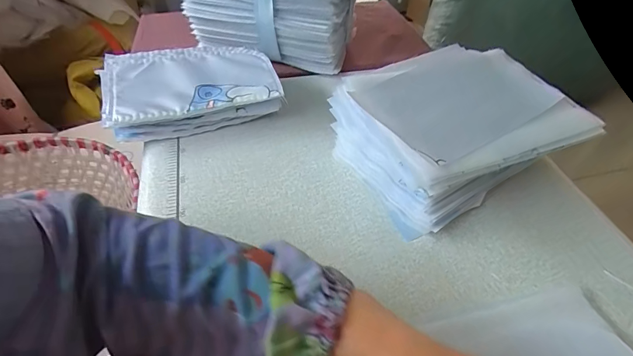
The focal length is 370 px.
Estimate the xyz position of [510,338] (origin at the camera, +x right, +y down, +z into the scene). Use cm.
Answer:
(16.2, 13.4, 31.0)

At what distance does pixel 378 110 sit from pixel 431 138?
0.194 feet

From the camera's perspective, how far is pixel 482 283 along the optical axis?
1.160 feet

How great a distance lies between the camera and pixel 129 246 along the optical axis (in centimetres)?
25.7

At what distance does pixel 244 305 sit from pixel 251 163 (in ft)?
0.78

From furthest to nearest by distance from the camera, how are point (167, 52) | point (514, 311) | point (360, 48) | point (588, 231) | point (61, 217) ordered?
point (360, 48) → point (167, 52) → point (588, 231) → point (514, 311) → point (61, 217)

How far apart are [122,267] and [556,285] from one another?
14.81 inches

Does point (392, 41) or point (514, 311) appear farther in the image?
point (392, 41)

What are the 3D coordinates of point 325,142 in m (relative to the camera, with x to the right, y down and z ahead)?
(0.012, -0.046, 0.480)

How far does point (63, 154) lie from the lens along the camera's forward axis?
2.686 ft

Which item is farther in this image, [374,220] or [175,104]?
[175,104]

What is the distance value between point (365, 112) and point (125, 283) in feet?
0.88

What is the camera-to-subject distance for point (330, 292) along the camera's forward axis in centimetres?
23.9

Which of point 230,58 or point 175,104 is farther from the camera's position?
point 230,58

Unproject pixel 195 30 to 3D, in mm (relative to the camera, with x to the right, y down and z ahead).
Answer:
(-193, -235, 592)

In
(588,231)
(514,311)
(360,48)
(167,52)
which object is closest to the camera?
(514,311)

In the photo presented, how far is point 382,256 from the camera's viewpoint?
0.37 metres

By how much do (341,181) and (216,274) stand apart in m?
0.22

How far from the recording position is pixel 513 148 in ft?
1.19

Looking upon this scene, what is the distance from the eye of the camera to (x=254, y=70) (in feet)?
1.66

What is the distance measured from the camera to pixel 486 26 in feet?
5.21

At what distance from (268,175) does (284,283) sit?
8.58 inches

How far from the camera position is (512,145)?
364 millimetres
